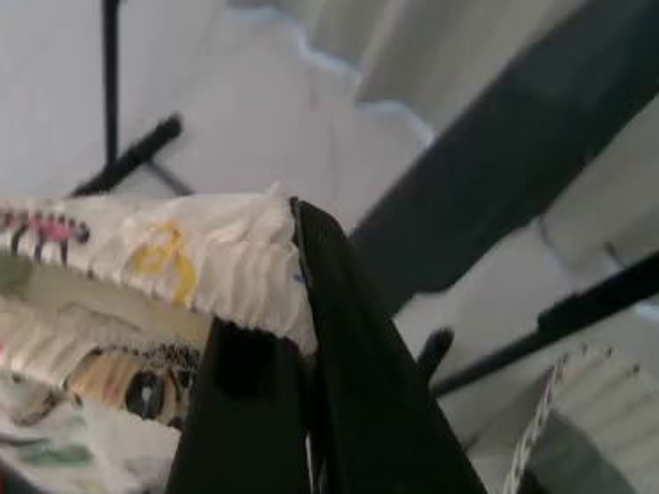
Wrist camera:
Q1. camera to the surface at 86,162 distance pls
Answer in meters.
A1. 1.12 meters.

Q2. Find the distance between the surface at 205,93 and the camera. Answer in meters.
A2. 1.31 meters.

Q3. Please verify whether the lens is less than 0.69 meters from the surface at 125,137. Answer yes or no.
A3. No.

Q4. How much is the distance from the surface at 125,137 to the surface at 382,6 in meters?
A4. 0.65 meters.

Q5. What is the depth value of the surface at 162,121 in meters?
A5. 1.19 meters.

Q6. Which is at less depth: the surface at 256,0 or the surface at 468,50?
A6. The surface at 468,50.

